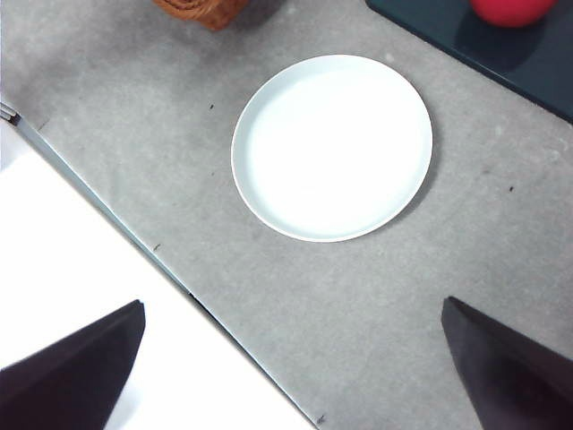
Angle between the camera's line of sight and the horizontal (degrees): 70°
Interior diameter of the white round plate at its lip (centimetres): 17.7 centimetres
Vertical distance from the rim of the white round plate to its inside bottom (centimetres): 1.3 centimetres
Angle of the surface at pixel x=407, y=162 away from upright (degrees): 75°
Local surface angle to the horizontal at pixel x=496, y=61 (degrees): 3°
